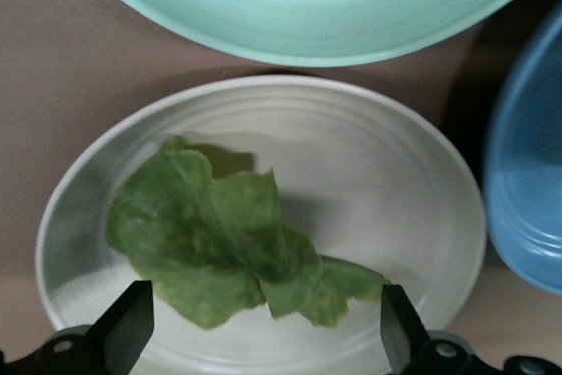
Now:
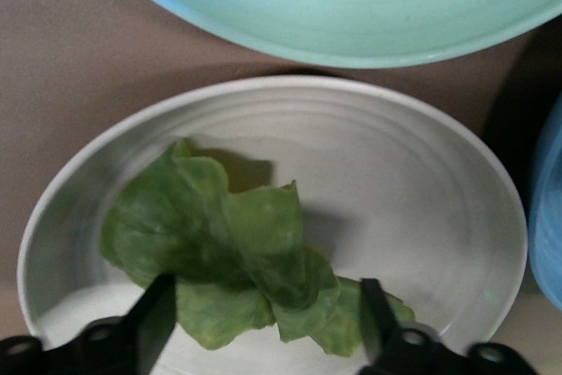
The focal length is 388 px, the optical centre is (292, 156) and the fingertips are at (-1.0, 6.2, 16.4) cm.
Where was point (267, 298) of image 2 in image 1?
[255, 277]
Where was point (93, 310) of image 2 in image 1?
[101, 293]
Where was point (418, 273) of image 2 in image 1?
[394, 251]
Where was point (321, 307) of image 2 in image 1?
[306, 284]
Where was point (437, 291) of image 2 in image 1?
[413, 267]
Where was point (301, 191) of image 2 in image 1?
[281, 178]
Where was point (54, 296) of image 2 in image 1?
[66, 281]
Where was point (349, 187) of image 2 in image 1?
[326, 173]
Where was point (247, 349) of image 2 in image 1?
[242, 328]
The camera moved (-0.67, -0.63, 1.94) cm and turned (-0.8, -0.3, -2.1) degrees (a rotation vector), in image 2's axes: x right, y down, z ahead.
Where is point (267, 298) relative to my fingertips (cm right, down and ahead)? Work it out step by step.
Same point in image 1: (255, 277)
Lens distortion: small
Without the rotation = (255, 277) rotated by (0.8, 0.3, 2.1) degrees = (253, 270)
Parallax in y = 270 − 298 = -28 px
Pixels from centre = 270 − 156 = 114 px
Depth = (focal length × move down − pixels from centre × move ahead) ÷ parallax = (388 × (-0.63) − 114 × 1.94) ÷ (-28) = (-244.44 − 221.16) ÷ (-28) = -465.6 ÷ (-28) = 16.6 cm
Right of the camera = (x − centre x) × depth ÷ focal length = (267 − 292) × 16.6 ÷ 388 = -1.1 cm
Down from the camera = (y − centre y) × depth ÷ focal length = (298 − 156) × 16.6 ÷ 388 = 6.1 cm
From the fingertips = (right, down, depth) − fingertips = (-1.1, 6.1, 16.6) − (-1.0, 6.2, 16.4) = (-0.1, -0.1, 0.2) cm
Between the fingers? yes
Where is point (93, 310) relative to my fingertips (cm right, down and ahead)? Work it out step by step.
Same point in image 1: (101, 293)
Lens distortion: small
Without the rotation = (101, 293) rotated by (0.8, 0.3, 2.1) degrees = (100, 280)
Parallax in y = 280 − 310 = -30 px
Pixels from centre = 280 − 156 = 124 px
Depth = (focal length × move down − pixels from centre × move ahead) ÷ parallax = (388 × (-0.63) − 124 × 1.94) ÷ (-30) = (-244.44 − 240.56) ÷ (-30) = -485 ÷ (-30) = 16.2 cm
Right of the camera = (x − centre x) × depth ÷ focal length = (93 − 292) × 16.2 ÷ 388 = -8.3 cm
Down from the camera = (y − centre y) × depth ÷ focal length = (310 − 156) × 16.2 ÷ 388 = 6.4 cm
From the fingertips = (right, down, depth) − fingertips = (-8.3, 6.4, 16.2) − (-1.0, 6.2, 16.4) = (-7.3, 0.2, -0.2) cm
Between the fingers? no
